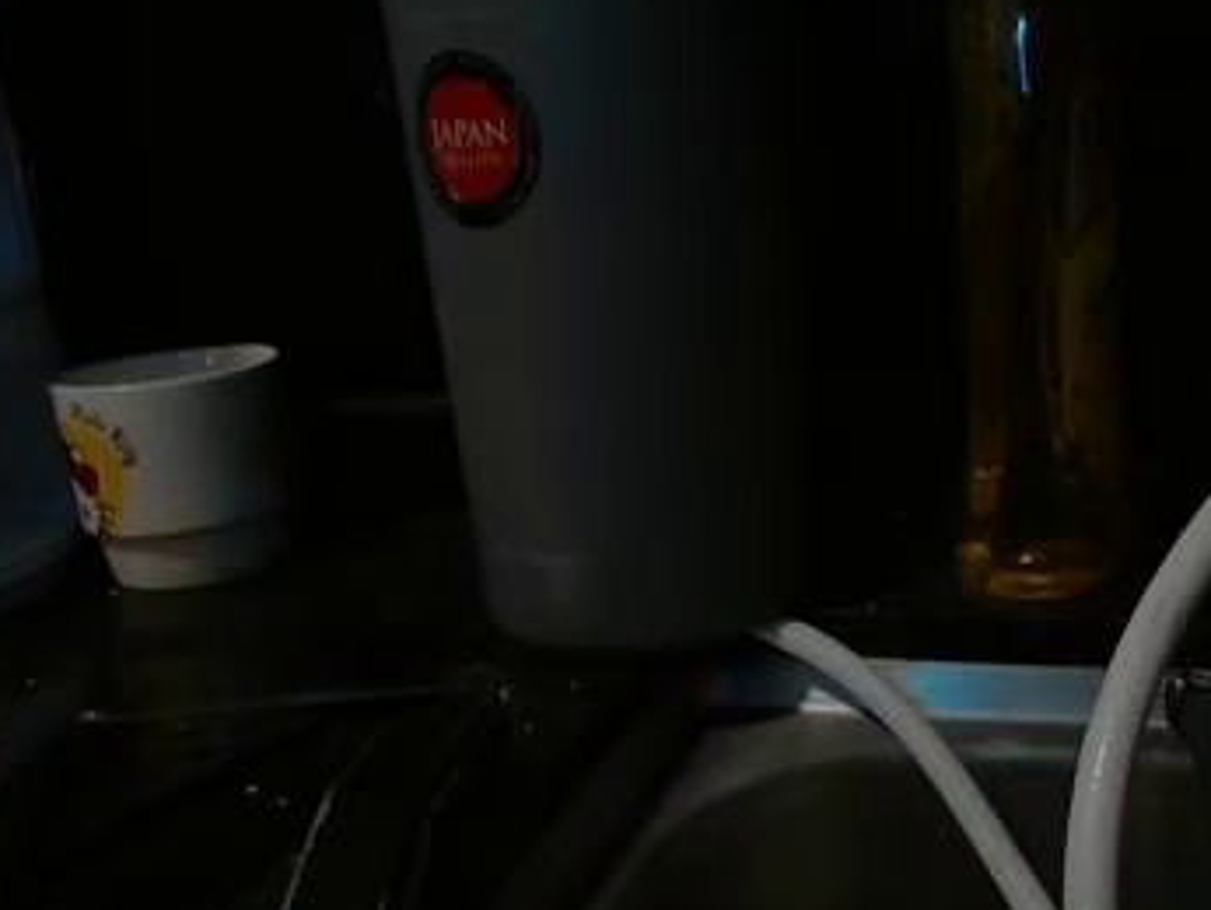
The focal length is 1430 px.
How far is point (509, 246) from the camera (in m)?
0.407
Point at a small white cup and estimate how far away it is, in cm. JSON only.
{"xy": [166, 432], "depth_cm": 52.0}
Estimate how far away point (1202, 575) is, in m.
0.300
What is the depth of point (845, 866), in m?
0.424
